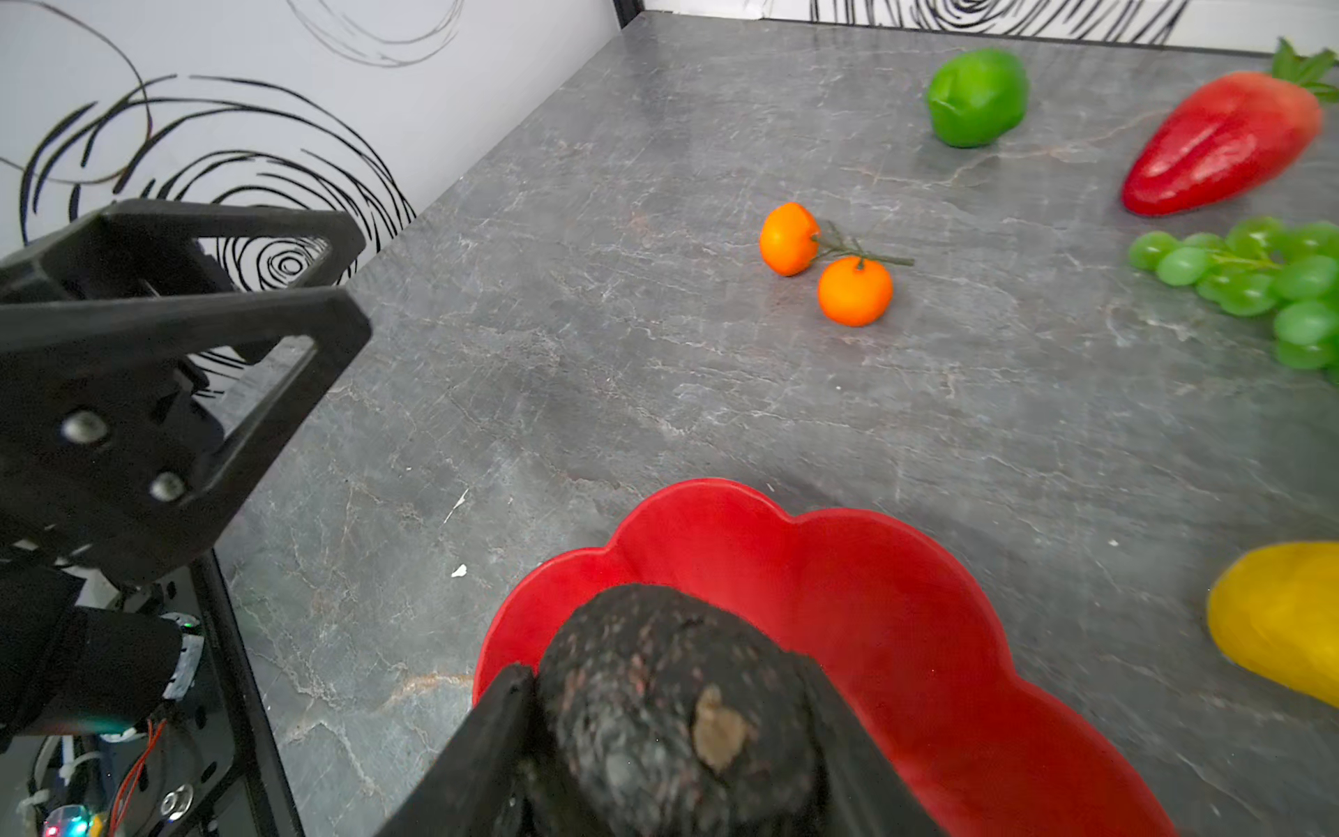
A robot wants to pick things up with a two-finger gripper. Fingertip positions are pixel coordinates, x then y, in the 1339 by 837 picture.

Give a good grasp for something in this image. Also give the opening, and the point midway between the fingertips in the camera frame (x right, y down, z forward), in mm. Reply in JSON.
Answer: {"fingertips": [[805, 301], [904, 312]], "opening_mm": 59, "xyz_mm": [126, -64, 297]}

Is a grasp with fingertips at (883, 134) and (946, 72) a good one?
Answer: No

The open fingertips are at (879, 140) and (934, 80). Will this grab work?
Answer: No

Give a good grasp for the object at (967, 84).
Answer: [[923, 95], [1032, 126]]

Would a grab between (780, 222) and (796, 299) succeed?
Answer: Yes

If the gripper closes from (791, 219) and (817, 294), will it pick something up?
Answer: Yes

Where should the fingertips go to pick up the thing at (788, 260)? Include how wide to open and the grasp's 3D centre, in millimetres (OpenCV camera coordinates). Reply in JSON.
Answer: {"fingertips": [[750, 295], [838, 225]], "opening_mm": 80, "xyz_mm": [98, -101, 326]}

